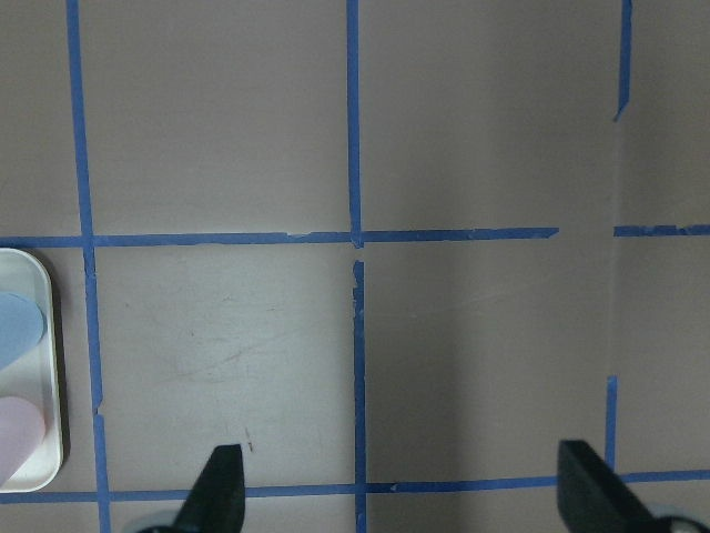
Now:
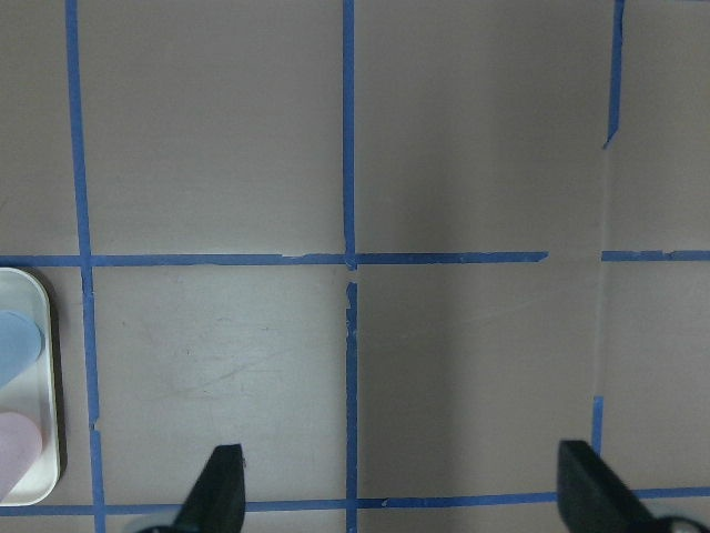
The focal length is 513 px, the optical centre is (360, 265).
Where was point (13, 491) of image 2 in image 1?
[14, 477]
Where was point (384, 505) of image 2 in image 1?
[393, 490]
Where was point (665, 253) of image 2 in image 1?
[679, 228]
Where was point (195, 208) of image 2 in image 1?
[198, 186]
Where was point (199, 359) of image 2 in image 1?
[203, 341]
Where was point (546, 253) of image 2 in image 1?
[556, 229]
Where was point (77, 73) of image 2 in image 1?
[77, 51]
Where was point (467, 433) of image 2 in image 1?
[478, 415]
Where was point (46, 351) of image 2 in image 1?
[48, 333]
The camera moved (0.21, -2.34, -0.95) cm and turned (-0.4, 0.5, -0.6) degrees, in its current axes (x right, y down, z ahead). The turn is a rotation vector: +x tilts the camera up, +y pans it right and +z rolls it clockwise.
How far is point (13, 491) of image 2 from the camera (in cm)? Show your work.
In image 1: (14, 477)
Lens distortion: small
Without the rotation = (14, 477) rotated by (0.4, -0.5, 0.6) degrees = (6, 470)
Parallax in y = 470 - 491 = -21 px
Pixels from centre = 470 - 265 = 205 px
Depth = (focal length × move down - pixels from centre × move ahead) / parallax = (513 × (-2.34) - 205 × (-0.95)) / (-21) = (-1200.42 - (-194.75)) / (-21) = -1005.67 / (-21) = 47.9 cm
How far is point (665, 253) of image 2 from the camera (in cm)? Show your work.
In image 1: (679, 228)
Lens distortion: small
Without the rotation = (679, 228) rotated by (0.4, -0.5, 0.6) degrees = (673, 228)
Parallax in y = 228 - 253 = -25 px
Pixels from centre = 228 - 265 = -37 px
Depth = (focal length × move down - pixels from centre × move ahead) / parallax = (513 × (-2.34) - (-37) × (-0.95)) / (-25) = (-1200.42 - 35.15) / (-25) = -1235.57 / (-25) = 49.4 cm
